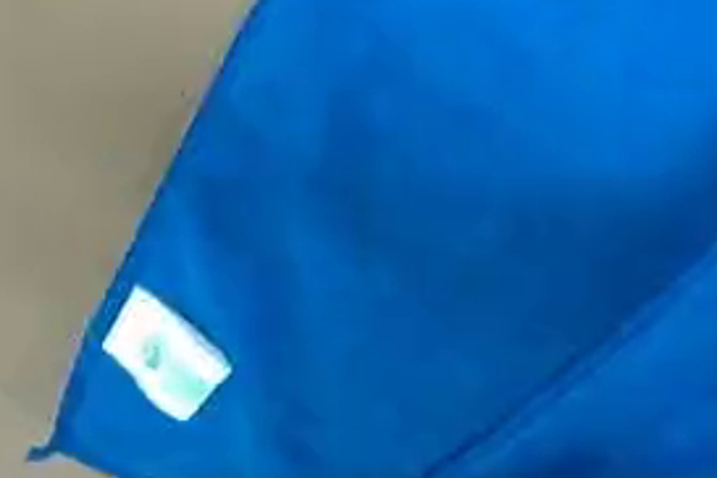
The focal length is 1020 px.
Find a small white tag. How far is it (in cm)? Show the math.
Position in the image: (164, 358)
Opposite edges: (118, 316), (208, 397)
Apparent size = sqrt((208 - 118)^2 + (397 - 316)^2) = 121 px
True size ≈ 3.3 cm
Distance = focal length * true size / apparent size = 1020 * 3.3 / 121 = 27.8 cm
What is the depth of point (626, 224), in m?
0.249
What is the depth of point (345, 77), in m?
0.250
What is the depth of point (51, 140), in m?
0.269
